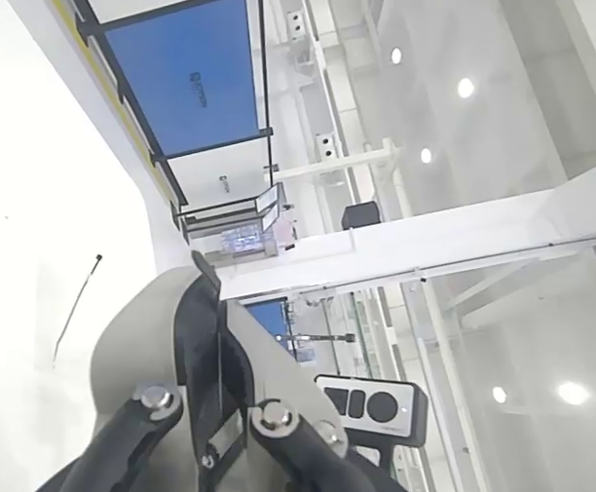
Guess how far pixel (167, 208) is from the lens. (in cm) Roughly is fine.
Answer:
Estimated at 290 cm.
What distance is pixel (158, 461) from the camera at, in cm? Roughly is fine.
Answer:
8 cm from the camera.
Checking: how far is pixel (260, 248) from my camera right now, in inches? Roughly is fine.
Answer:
Close to 144 in.
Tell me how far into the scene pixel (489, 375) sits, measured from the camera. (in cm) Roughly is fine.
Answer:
444 cm.
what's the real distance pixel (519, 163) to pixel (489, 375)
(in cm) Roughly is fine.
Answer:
193 cm or so.
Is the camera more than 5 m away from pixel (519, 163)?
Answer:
Nope
